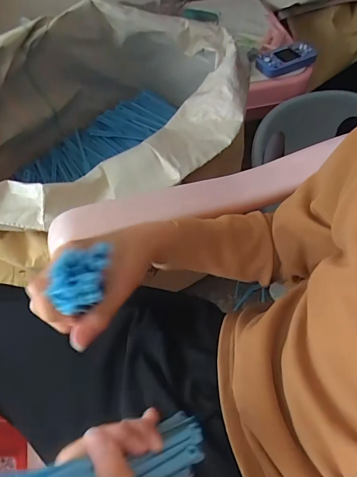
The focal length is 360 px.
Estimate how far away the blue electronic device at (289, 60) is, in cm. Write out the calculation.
Opposite edges: (256, 68), (316, 50)
True size ≈ 14.1 cm
Apparent size = √((316 - 256)² + (68 - 50)²) = 63 px
Depth = focal length × true size / apparent size = 360 × 14.1 / 63 = 80.6 cm
